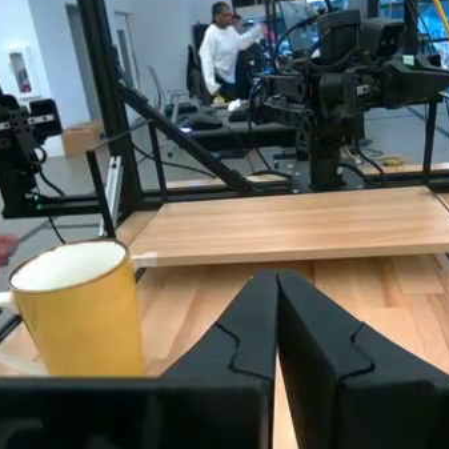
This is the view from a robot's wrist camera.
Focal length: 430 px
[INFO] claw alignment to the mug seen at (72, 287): left by 13.0 cm / down by 10.3 cm
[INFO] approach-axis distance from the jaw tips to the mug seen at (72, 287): 17.7 cm
